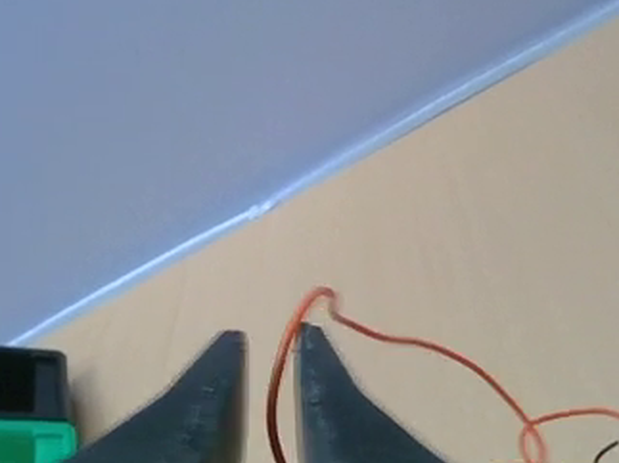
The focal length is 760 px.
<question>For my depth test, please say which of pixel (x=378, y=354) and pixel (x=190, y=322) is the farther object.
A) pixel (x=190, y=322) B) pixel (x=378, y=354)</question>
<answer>A</answer>
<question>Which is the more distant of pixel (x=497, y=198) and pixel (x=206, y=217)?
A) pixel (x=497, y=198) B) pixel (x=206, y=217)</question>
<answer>B</answer>
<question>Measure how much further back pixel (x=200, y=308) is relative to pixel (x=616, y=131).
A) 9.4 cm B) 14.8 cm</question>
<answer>B</answer>
